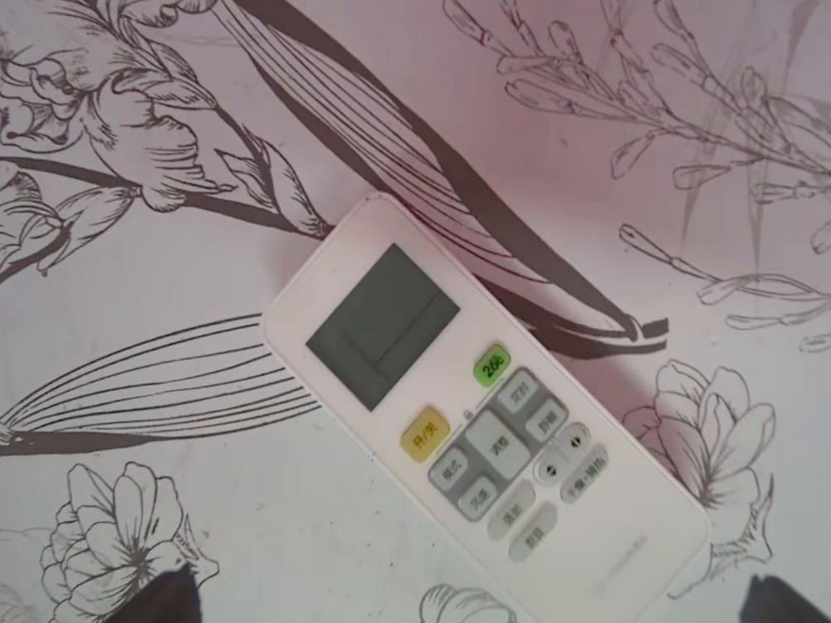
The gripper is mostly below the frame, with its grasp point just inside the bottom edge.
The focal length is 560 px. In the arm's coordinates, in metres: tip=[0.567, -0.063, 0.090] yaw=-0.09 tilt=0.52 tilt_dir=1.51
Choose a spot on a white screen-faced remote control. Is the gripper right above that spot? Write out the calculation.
White screen-faced remote control: at (544, 490)
Where the gripper would land: (464, 500)
Offset right in the image ≈ 0.022 m
Offset up in the image ≈ 0.002 m
Image right, in the arm's axes = (cos(yaw), sin(yaw)) = (cos(-0.09), sin(-0.09)) = (0.996, -0.090)
Image up, in the arm's axes = (-sin(yaw), cos(yaw)) = (0.090, 0.996)
Move = offset right × image right + offset up × image up = 0.022 × (0.996, -0.090) + 0.002 × (0.090, 0.996) = (0.022, 0.000) m
Goal = tip + move = (0.567, -0.063) + (0.022, 0.000) = (0.589, -0.063) m
Distance to move = √(0.022² + 0.000²) = 0.022 m
Lined up (within 0.02 m)? 0.022 ≥ 0.02, so no
